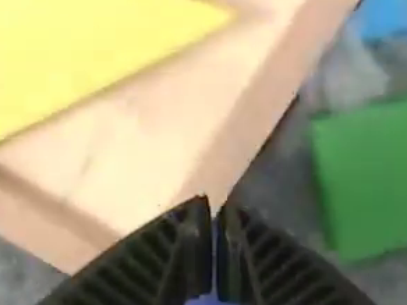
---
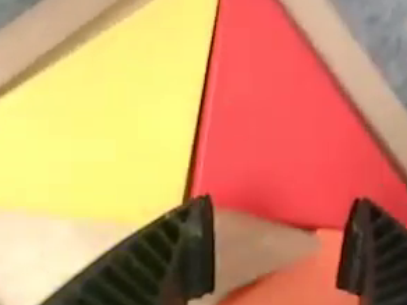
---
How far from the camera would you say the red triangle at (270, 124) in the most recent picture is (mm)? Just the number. 160
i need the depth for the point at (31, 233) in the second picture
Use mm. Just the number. 156
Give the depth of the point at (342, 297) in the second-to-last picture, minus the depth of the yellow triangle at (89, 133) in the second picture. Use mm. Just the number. -56
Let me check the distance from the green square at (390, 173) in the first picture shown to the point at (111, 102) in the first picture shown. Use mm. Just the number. 68
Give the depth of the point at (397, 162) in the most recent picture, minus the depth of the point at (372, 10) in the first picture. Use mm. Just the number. 27
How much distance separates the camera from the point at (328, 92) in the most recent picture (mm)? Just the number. 163
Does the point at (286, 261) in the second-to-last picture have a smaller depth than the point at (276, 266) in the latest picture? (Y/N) Y
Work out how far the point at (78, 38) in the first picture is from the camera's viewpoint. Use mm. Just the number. 139
